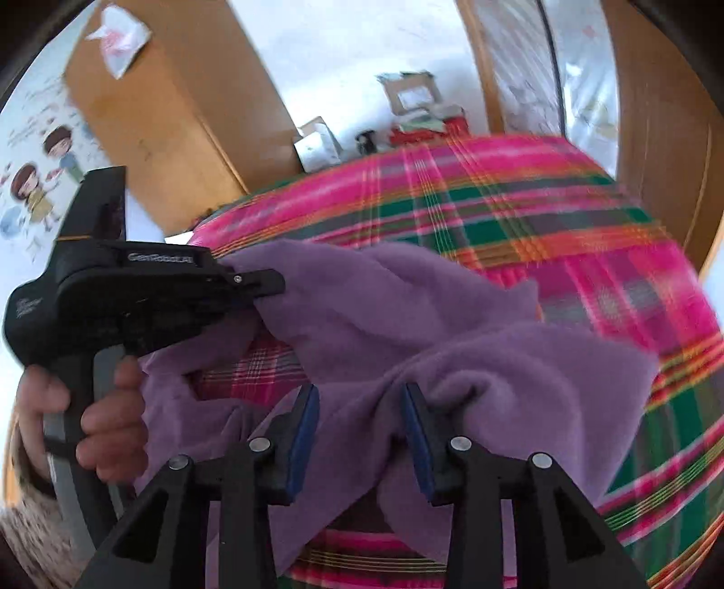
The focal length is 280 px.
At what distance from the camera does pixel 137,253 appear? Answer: Looking through the camera, pixel 137,253 is about 9.0 cm away.
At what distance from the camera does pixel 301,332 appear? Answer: Pixel 301,332 is at a depth of 19.4 cm.
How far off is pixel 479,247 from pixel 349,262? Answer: Pixel 479,247 lies at a distance from pixel 349,262 of about 11.1 cm.
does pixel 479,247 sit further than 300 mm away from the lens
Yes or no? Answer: No
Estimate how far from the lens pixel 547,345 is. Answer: The camera sees pixel 547,345 at a depth of 11.2 cm.
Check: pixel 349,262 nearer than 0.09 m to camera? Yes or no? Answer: No
